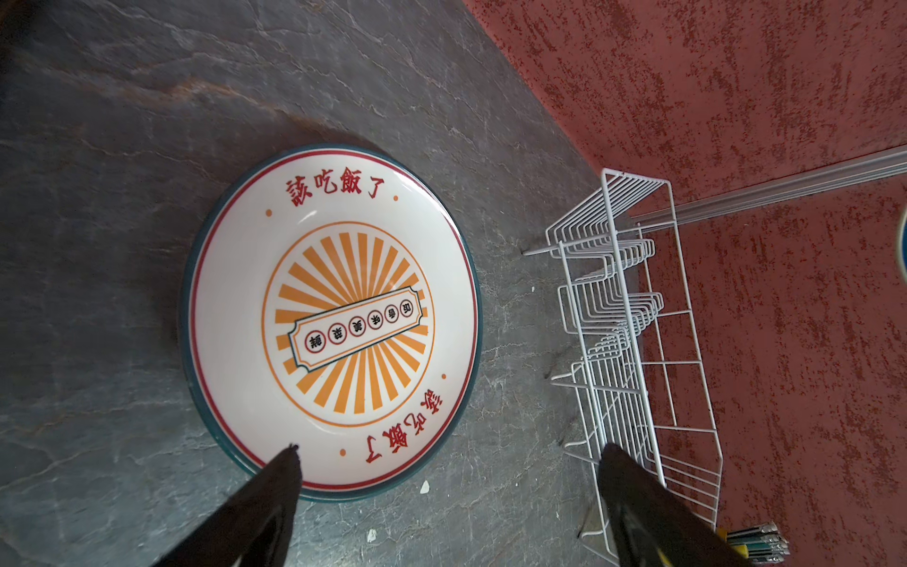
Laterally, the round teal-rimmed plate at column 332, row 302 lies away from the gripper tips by 7.4 cm left.
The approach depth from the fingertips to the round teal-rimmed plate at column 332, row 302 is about 11.8 cm.
